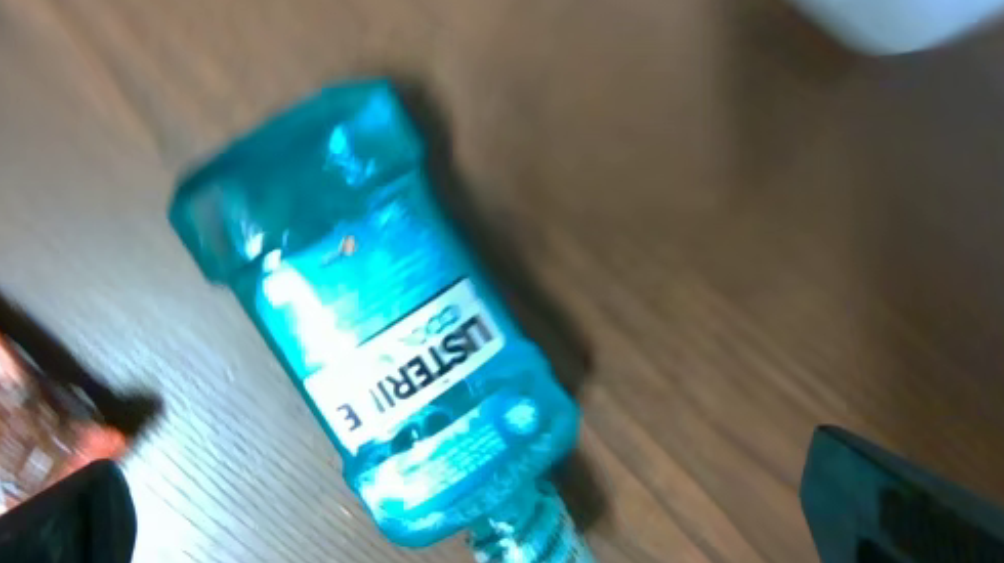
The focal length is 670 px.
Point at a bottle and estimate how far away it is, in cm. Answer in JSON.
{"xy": [314, 228], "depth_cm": 19.3}
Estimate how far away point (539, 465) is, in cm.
19.8
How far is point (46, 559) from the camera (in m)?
0.077
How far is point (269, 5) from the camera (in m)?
0.229
